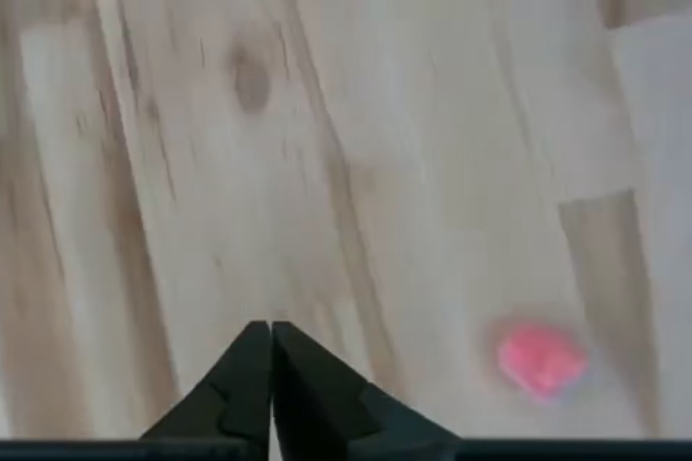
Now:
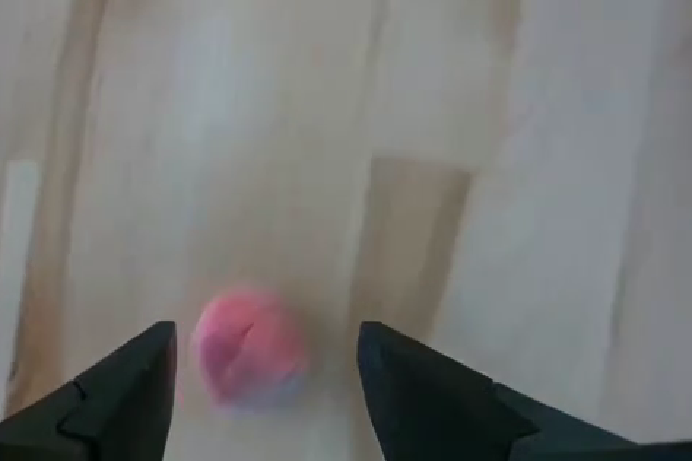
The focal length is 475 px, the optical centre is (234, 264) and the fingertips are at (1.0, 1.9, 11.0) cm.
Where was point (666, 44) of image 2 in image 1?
out of view
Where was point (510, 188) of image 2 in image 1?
[667, 190]
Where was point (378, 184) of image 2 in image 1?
[569, 224]
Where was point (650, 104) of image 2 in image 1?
out of view
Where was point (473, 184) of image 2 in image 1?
[636, 198]
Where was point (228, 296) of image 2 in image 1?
[513, 332]
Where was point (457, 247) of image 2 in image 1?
[645, 249]
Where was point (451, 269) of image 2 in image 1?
[648, 264]
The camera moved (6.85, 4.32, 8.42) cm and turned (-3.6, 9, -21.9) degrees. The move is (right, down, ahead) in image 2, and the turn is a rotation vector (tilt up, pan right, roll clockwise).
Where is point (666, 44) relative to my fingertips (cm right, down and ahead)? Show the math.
In image 1: out of view, so can't triangulate
Depth ≈ 14.6 cm
Right of the camera ≈ 13.4 cm
Down from the camera ≈ -6.9 cm
From the fingertips = (right, down, depth) − fingertips = (13.4, -6.9, 14.6) − (1.0, 1.9, 11.0) = (12.4, -8.8, 3.6) cm
Between the fingers? no
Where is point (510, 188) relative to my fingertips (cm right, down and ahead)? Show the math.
In image 1: (667, 190)
Lens distortion: small
With the camera's turn undone = (667, 190) rotated by (3.6, -9, 21.9) degrees = (550, 306)
Parallax in y = 306 − 188 = 118 px
Pixels from centre = 306 − 264 = 42 px
Depth = (focal length × move down − pixels from centre × move ahead) ÷ parallax = (475 × 4.32 − 42 × 8.42) ÷ 118 = (2052 − 353.64) ÷ 118 = 1698.36 ÷ 118 = 14.4 cm
Right of the camera = (x − centre x) × depth ÷ focal length = (510 − 234) × 14.4 ÷ 475 = 8.4 cm
Down from the camera = (y − centre y) × depth ÷ focal length = (188 − 264) × 14.4 ÷ 475 = -2.3 cm
From the fingertips = (right, down, depth) − fingertips = (8.4, -2.3, 14.4) − (1.0, 1.9, 11.0) = (7.4, -4.2, 3.4) cm
Between the fingers? no
